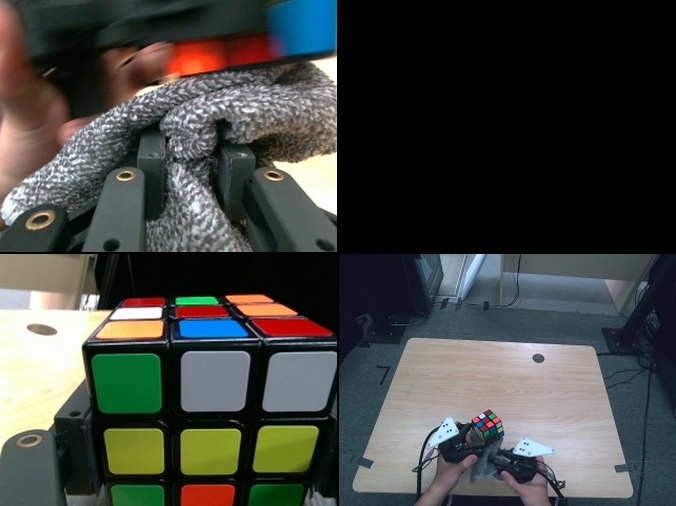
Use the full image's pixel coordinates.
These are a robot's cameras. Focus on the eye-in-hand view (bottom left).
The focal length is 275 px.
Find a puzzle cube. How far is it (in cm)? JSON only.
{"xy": [211, 402], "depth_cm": 7.2}
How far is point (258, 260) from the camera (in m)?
1.131
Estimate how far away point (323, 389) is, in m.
0.070
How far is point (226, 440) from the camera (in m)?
0.077
